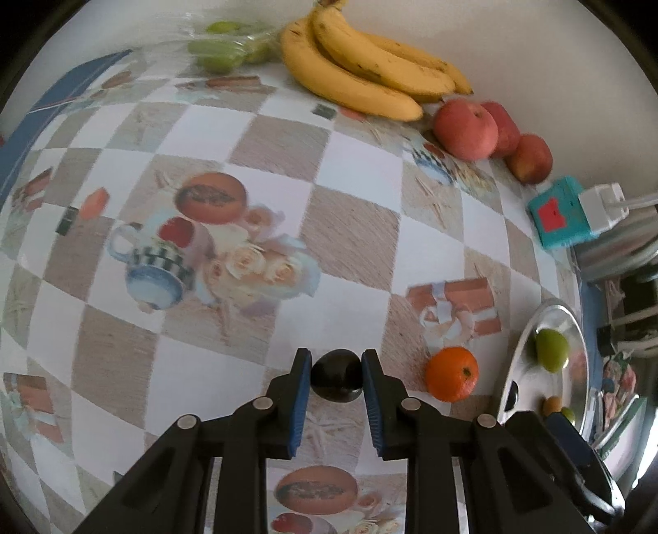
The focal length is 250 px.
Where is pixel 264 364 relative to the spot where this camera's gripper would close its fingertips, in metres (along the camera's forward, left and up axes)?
(0.002, 0.038, -0.007)

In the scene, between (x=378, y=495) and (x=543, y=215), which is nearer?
(x=378, y=495)

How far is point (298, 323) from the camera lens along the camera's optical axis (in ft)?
0.47

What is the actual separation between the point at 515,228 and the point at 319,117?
0.24 metres

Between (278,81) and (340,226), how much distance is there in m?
0.18

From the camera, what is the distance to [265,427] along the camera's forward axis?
6.8 cm

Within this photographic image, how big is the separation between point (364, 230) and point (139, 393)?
0.18 meters

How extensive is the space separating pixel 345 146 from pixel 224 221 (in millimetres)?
113

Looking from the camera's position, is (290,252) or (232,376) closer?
(232,376)

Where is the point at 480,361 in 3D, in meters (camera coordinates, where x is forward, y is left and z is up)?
(0.172, -0.118, -0.058)

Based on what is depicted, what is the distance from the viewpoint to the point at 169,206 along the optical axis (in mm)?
135

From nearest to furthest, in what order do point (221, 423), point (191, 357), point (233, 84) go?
1. point (221, 423)
2. point (191, 357)
3. point (233, 84)

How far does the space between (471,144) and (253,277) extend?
0.23 metres

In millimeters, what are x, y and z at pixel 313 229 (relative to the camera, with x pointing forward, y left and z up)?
(157, 12, 38)

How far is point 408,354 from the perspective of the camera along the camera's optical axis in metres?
0.16

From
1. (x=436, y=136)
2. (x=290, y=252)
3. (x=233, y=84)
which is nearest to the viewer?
(x=290, y=252)

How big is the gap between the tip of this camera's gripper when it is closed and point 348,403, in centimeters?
3.6

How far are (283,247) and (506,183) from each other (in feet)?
0.97

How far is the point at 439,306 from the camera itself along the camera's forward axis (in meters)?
0.17

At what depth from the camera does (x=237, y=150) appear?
0.16m

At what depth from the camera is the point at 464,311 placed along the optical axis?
0.577 ft

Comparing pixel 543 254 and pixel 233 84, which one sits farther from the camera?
pixel 543 254

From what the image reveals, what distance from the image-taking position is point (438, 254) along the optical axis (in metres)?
0.18

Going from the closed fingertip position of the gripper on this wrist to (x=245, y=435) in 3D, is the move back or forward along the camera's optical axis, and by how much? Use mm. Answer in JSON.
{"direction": "back", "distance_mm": 71}

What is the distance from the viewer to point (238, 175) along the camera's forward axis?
0.15 metres

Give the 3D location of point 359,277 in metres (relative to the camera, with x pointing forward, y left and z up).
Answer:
(0.158, -0.016, 0.007)

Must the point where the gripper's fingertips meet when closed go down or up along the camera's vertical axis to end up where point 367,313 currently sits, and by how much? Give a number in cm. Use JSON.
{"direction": "up", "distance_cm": 2.0}
